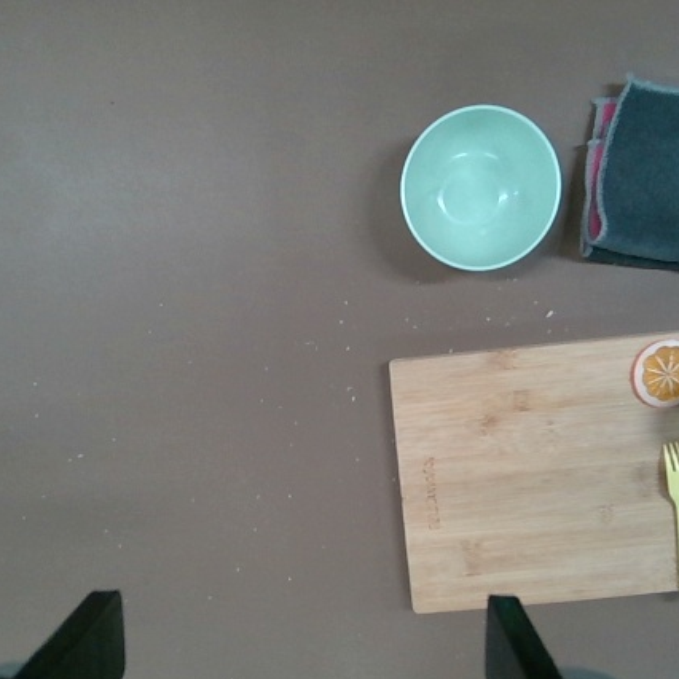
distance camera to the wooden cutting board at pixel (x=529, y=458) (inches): 21.2
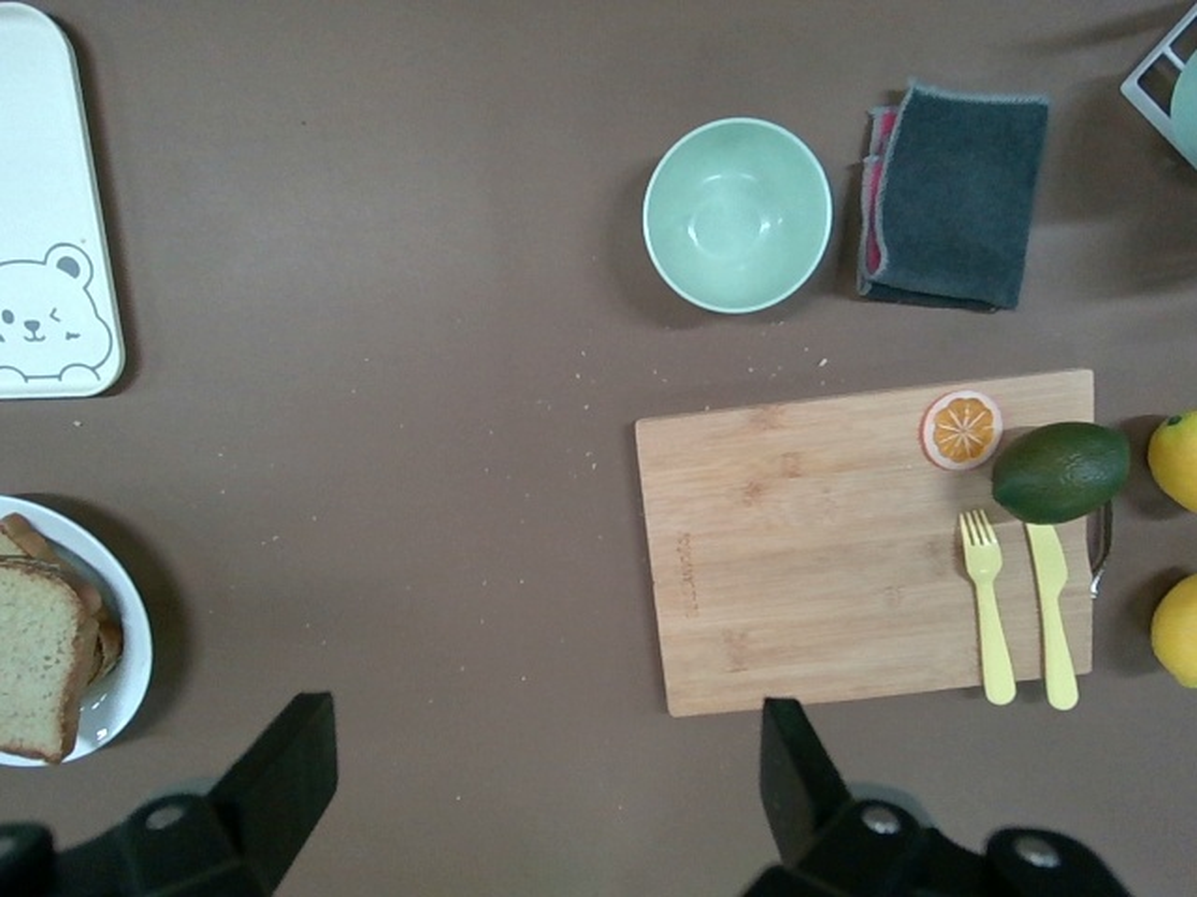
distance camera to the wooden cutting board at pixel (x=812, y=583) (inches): 21.5
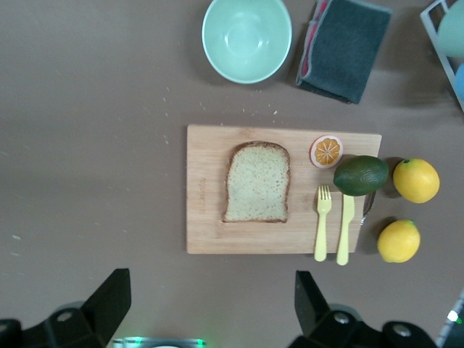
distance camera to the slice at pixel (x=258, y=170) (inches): 18.4
